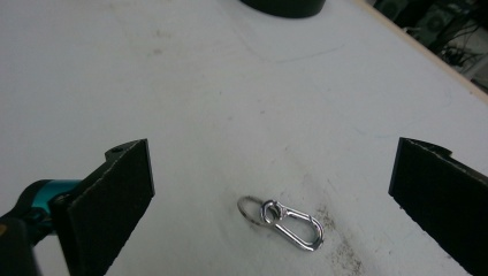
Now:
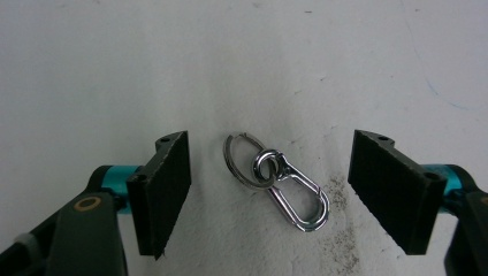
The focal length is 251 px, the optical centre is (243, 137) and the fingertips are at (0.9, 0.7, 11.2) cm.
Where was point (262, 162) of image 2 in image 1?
[266, 212]
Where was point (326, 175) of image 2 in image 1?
[312, 208]
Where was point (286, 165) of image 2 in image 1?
[282, 207]
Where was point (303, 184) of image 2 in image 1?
[298, 217]
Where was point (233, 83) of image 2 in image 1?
[230, 167]
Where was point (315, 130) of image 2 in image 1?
[294, 181]
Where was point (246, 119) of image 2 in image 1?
[246, 187]
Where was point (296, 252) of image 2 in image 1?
[313, 269]
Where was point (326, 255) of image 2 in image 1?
[336, 266]
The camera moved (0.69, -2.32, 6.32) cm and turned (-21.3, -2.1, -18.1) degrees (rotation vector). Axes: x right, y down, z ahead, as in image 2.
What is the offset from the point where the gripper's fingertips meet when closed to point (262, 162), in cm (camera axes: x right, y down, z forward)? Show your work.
In image 1: (266, 212)
Lens distortion: small
With the camera's turn undone = (266, 212) rotated by (21.3, 2.1, 18.1) degrees = (265, 123)
Disparity in y = 123 - 162 = -39 px
Pixels from centre = 123 - 137 = -14 px
Depth = (focal length × move down - pixels from centre × move ahead) / disparity = (251 × (-2.32) - (-14) × 6.32) / (-39) = (-582.32 - (-88.48)) / (-39) = -493.84 / (-39) = 12.7 cm
Right of the camera = (x - centre x) × depth / focal length = (262 - 243) × 12.7 / 251 = 1.0 cm
Down from the camera = (y - centre y) × depth / focal length = (162 - 137) × 12.7 / 251 = 1.3 cm
Offset = (right, down, depth) - fingertips = (1.0, 1.3, 12.7) - (0.9, 0.7, 11.2) = (0.1, 0.6, 1.5) cm
Between the fingers? maybe
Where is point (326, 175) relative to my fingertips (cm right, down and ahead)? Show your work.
In image 1: (312, 208)
Lens distortion: small
With the camera's turn undone = (312, 208) rotated by (21.3, 2.1, 18.1) degrees = (308, 133)
Disparity in y = 133 - 175 = -42 px
Pixels from centre = 133 - 137 = -4 px
Depth = (focal length × move down - pixels from centre × move ahead) / disparity = (251 × (-2.32) - (-4) × 6.32) / (-42) = (-582.32 - (-25.28)) / (-42) = -557.04 / (-42) = 13.3 cm
Right of the camera = (x - centre x) × depth / focal length = (326 - 243) × 13.3 / 251 = 4.4 cm
Down from the camera = (y - centre y) × depth / focal length = (175 - 137) × 13.3 / 251 = 2.0 cm
Offset = (right, down, depth) - fingertips = (4.4, 2.0, 13.3) - (0.9, 0.7, 11.2) = (3.5, 1.3, 2.1) cm
Between the fingers? no
